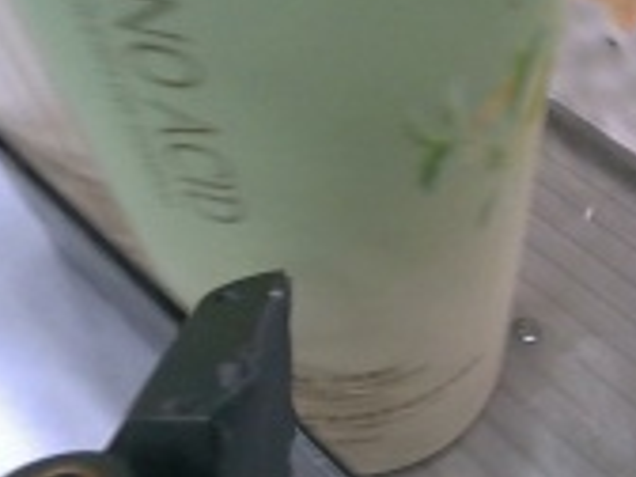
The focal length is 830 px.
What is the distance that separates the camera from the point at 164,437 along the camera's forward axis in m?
0.07

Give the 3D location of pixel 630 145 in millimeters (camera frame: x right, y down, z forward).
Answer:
(100, -30, 255)

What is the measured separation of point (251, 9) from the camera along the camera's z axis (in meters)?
0.09

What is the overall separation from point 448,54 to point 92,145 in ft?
0.19

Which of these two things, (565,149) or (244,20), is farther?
(565,149)

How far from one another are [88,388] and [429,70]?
0.17 meters

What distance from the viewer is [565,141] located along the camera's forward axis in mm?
261

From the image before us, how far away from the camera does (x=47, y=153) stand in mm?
183

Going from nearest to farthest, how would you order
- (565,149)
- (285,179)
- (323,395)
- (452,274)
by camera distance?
(285,179) < (452,274) < (323,395) < (565,149)

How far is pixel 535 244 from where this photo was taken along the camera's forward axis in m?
0.24

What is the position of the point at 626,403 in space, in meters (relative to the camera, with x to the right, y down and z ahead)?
(0.082, 0.043, 0.208)

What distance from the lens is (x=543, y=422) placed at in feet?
0.68

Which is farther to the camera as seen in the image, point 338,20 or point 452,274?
point 452,274

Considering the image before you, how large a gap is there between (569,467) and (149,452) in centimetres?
15.6

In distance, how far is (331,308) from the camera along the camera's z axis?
0.13m

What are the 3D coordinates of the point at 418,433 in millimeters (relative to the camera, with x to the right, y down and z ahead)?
(23, 45, 186)

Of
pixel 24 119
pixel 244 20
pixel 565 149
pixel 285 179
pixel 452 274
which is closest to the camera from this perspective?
pixel 244 20

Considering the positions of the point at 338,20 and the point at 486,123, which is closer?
the point at 338,20

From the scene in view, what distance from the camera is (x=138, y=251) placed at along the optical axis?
0.532ft

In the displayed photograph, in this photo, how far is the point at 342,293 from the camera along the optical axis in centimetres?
13.0

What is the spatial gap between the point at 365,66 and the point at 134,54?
2.6 centimetres

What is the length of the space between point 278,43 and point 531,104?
0.149 ft

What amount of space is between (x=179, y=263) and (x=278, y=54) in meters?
0.04
